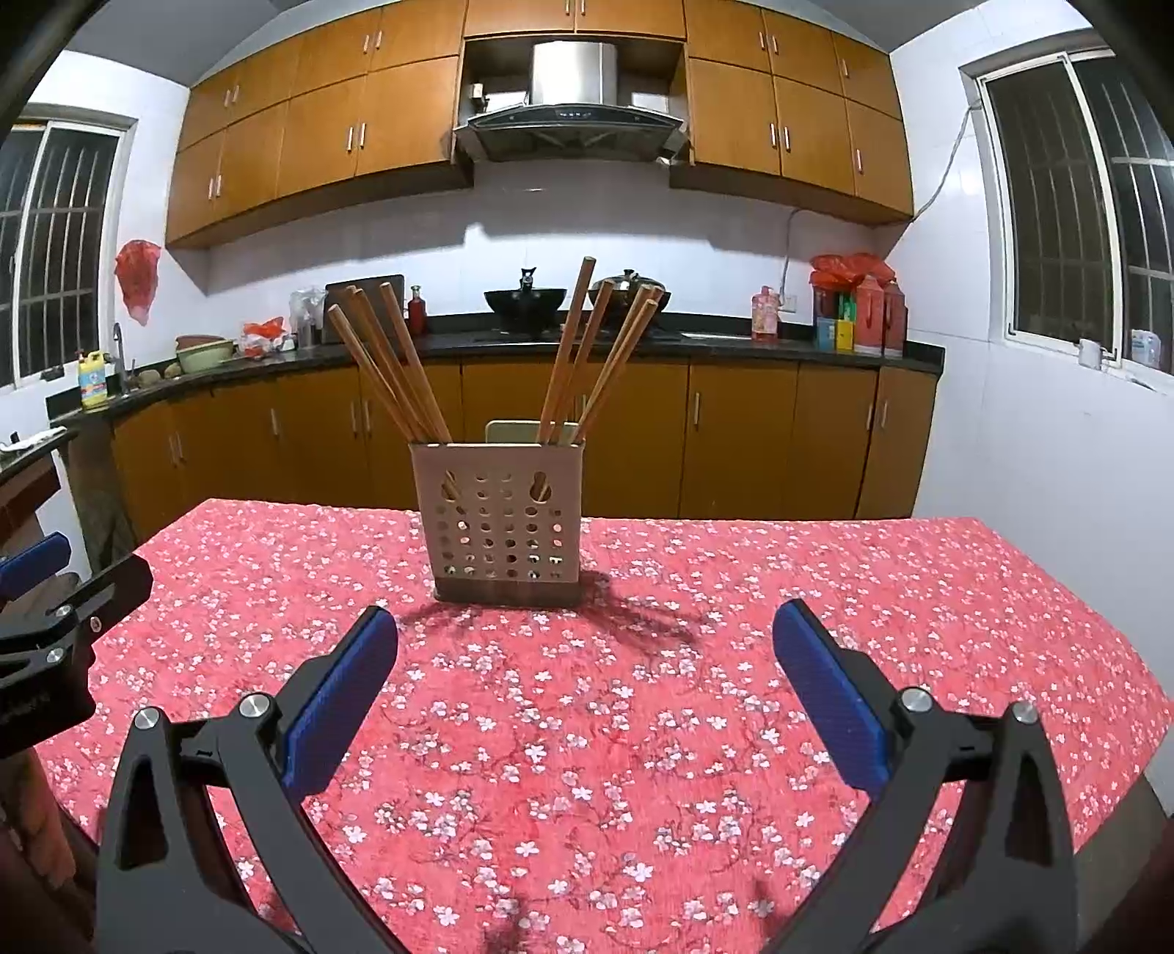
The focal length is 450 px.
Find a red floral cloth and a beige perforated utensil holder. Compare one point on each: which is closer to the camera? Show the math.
Red floral cloth: pixel (617, 773), depth ≈ 21.9 cm
Beige perforated utensil holder: pixel (499, 508), depth ≈ 34.3 cm
Depths: 21.9 < 34.3
Closer to the camera: red floral cloth
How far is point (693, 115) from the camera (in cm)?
131.4
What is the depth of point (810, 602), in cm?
37.3
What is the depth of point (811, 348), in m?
1.551
